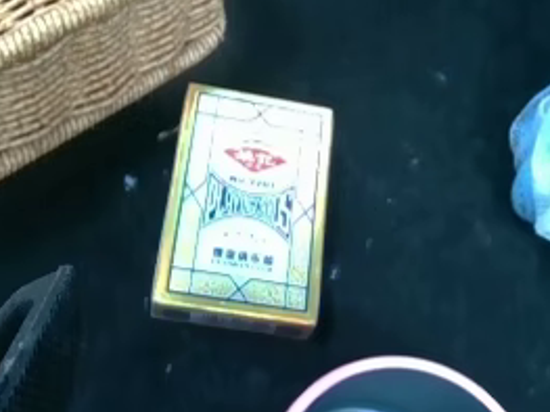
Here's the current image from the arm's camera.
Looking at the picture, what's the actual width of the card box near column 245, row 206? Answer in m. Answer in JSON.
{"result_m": 0.060}
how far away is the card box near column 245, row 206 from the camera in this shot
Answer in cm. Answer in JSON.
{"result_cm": 25.8}
